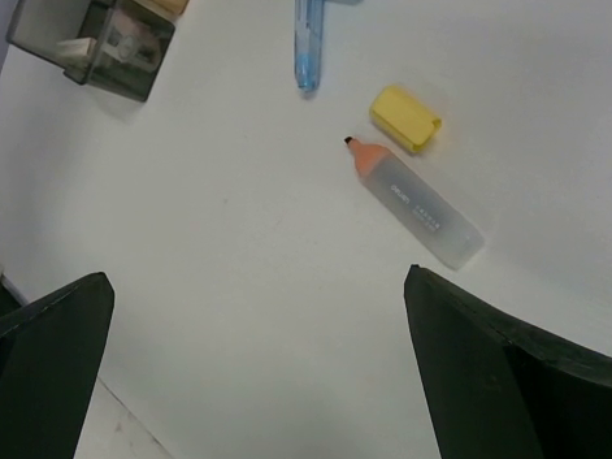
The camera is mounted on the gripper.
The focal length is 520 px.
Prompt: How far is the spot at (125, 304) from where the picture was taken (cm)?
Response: Roughly 42.7 cm.

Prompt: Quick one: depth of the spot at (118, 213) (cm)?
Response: Roughly 44.5 cm.

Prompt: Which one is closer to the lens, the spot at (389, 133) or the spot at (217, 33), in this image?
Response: The spot at (389, 133).

